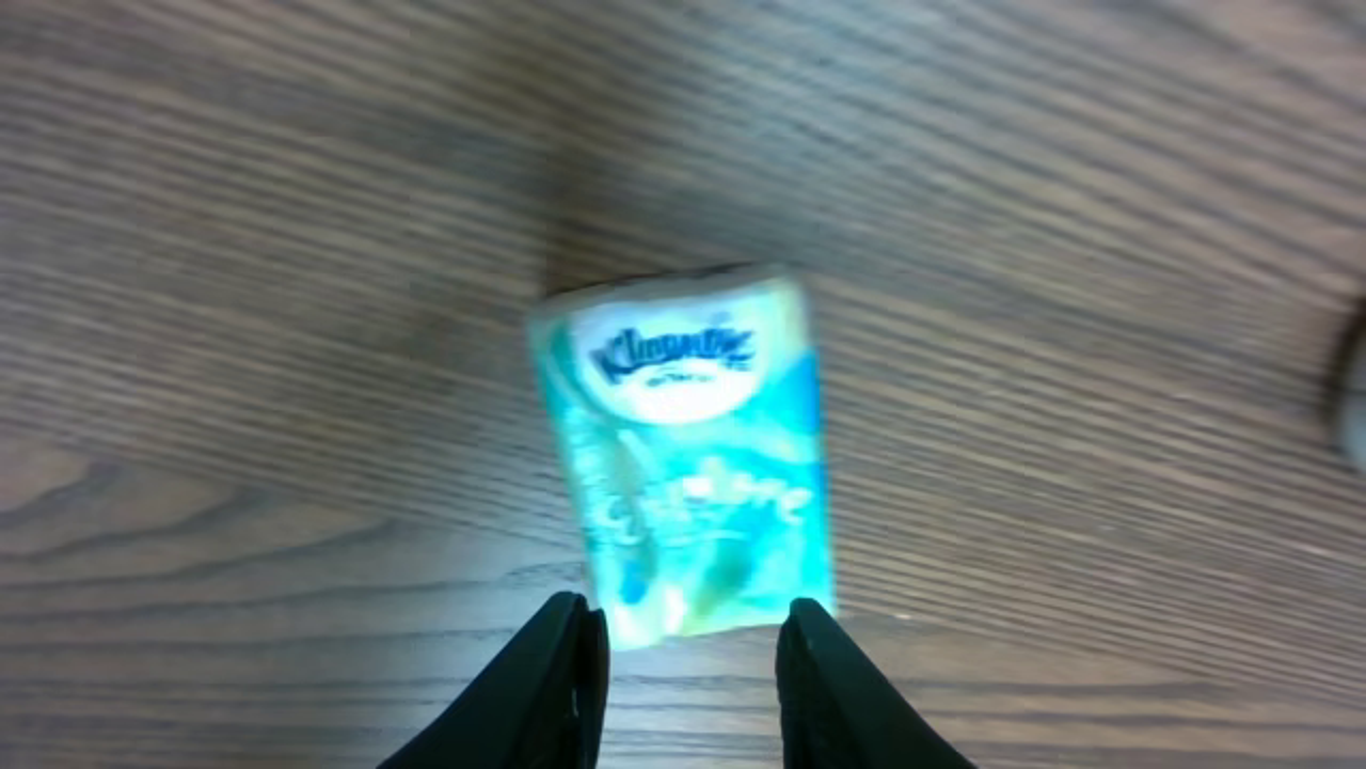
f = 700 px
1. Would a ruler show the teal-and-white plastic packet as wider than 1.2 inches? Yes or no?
yes
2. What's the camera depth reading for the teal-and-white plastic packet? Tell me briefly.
Approximately 5.0 inches.
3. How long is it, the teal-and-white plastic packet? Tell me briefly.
2.9 inches.
